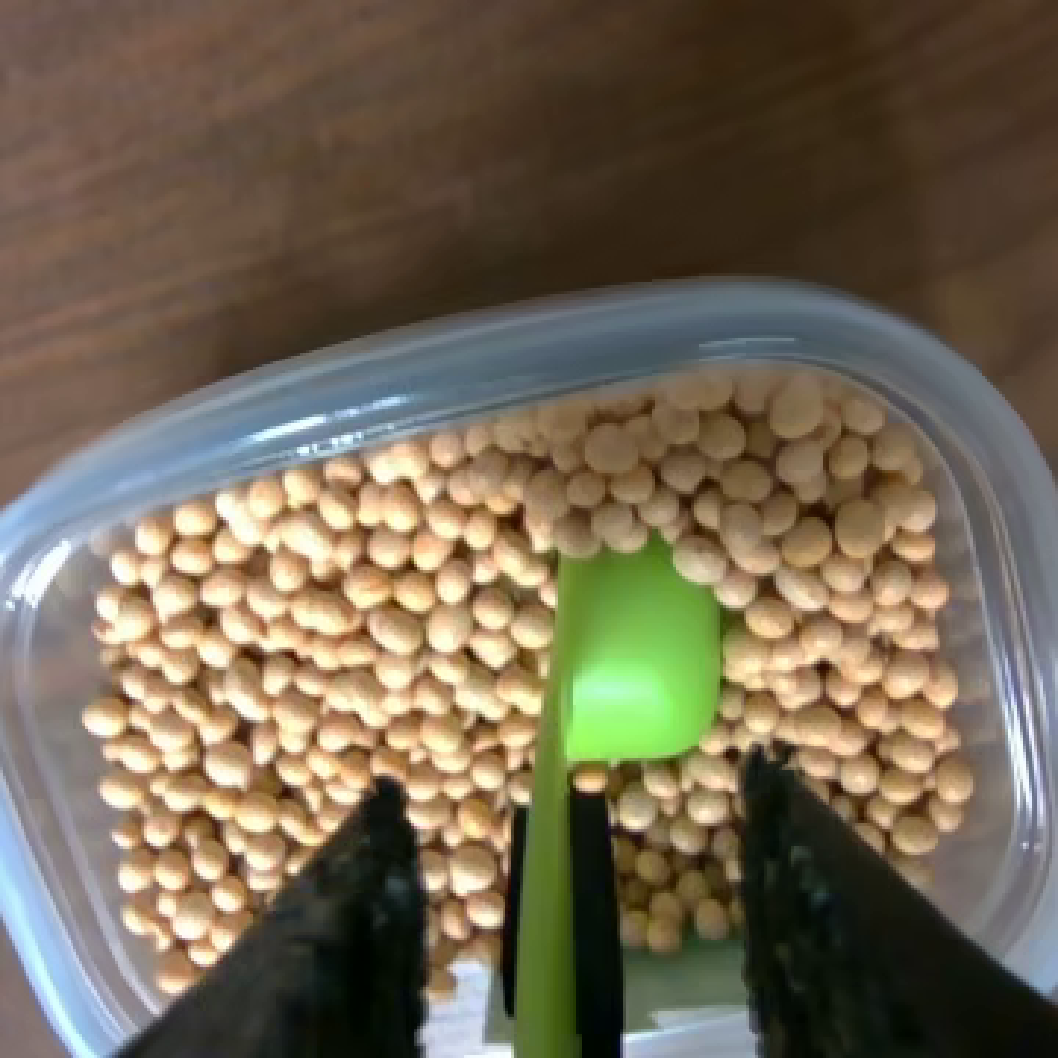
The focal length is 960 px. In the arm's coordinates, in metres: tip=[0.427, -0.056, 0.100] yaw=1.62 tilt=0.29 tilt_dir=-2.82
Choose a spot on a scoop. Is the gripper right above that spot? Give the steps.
Scoop: pixel (633, 686)
Where the gripper would land: (574, 720)
Gap right in the image: about 0.008 m
Gap up in the image: about 0.005 m
Image right, in the arm's axes = (cos(yaw), sin(yaw)) = (cos(1.62), sin(1.62)) = (-0.049, 0.999)
Image up, in the arm's axes = (-sin(yaw), cos(yaw)) = (-0.999, -0.049)
Move = gap right * image right + gap up * image up = 0.008 * (-0.049, 0.999) + 0.005 * (-0.999, -0.049) = (-0.005, 0.008) m
New position = tip + move = (0.427, -0.056) + (-0.005, 0.008) = (0.422, -0.048) m
Distance to move = sqrt((-0.005)^2 + 0.008^2) = 0.009 m
Lined up (within 0.02 m)? 0.009 < 0.02, so yes
